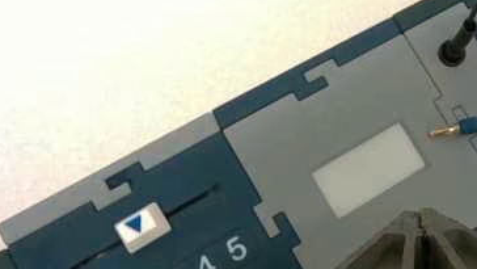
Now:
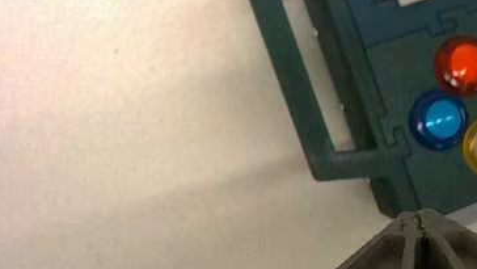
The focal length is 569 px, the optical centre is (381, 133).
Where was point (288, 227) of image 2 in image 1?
out of view
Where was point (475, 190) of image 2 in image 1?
out of view
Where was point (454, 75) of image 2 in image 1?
out of view
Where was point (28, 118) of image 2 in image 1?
out of view
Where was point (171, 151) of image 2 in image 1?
out of view
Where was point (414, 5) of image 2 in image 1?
out of view
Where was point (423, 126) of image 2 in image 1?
out of view
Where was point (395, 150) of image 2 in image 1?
out of view
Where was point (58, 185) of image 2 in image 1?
out of view
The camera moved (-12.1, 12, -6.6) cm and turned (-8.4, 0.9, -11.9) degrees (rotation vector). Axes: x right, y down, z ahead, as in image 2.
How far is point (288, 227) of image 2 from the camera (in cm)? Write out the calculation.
Same point in image 1: out of view, so can't triangulate
Depth ≈ 38.3 cm
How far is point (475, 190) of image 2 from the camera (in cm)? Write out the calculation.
Same point in image 1: out of view, so can't triangulate
Depth ≈ 31.8 cm
